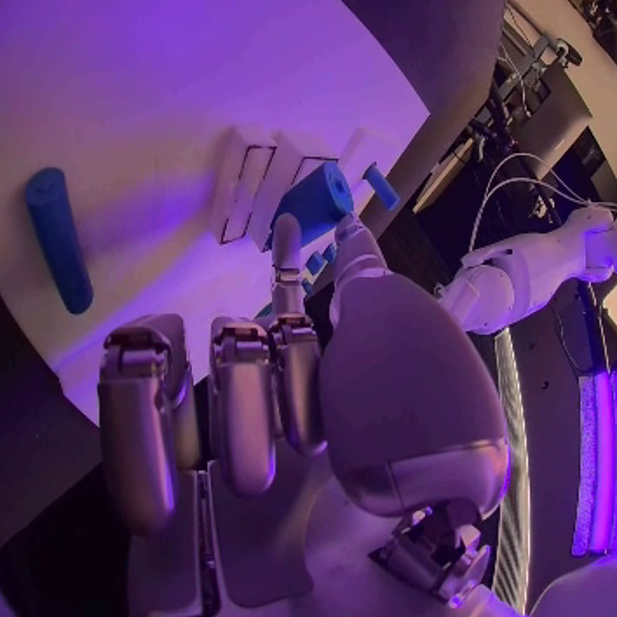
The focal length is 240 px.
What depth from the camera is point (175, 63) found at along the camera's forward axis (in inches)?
2.13

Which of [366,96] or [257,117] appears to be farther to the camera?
[366,96]

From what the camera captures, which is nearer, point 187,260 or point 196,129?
point 196,129

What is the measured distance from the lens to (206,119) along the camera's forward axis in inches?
3.11

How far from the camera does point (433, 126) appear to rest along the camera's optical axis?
0.948 ft

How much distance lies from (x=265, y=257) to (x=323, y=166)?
0.112 metres

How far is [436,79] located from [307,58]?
199 millimetres

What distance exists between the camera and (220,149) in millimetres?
95

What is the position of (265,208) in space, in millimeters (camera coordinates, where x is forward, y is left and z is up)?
(130, 25, 46)

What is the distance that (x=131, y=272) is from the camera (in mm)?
104

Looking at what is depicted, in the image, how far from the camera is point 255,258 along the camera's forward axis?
202 mm

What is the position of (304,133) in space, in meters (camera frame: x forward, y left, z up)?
(0.126, 0.004, 0.084)

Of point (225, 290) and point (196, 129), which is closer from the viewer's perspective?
point (196, 129)

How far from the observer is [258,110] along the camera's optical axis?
0.306 ft

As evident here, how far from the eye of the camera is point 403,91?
0.159 m

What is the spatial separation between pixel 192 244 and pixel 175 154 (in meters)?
0.054

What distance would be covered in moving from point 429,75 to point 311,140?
0.165 metres
